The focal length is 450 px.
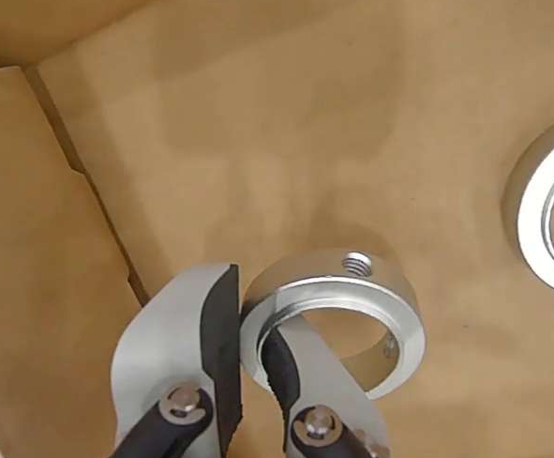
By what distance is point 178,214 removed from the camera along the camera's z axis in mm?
151

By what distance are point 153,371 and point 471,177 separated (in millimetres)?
101

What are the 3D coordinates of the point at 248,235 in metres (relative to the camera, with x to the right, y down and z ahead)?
(-0.009, 0.002, 0.149)

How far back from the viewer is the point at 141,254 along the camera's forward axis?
0.516ft

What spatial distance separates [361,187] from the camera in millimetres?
138

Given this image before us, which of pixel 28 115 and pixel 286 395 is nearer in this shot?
pixel 286 395

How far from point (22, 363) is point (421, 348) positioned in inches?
4.40

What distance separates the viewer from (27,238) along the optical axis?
0.129 meters

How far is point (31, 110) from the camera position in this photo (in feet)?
0.453

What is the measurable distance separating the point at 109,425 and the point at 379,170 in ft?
0.383

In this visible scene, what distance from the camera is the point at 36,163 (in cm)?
13.6

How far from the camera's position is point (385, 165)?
13.5 cm

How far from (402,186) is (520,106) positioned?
35 mm

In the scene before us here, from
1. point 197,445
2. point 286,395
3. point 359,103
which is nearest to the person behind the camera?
point 197,445

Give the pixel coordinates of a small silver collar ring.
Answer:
(358,279)

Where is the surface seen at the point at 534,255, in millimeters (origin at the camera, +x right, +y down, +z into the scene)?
(68, 7, 122)

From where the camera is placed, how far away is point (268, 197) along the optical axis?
0.144 metres

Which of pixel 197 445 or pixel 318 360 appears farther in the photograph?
pixel 318 360
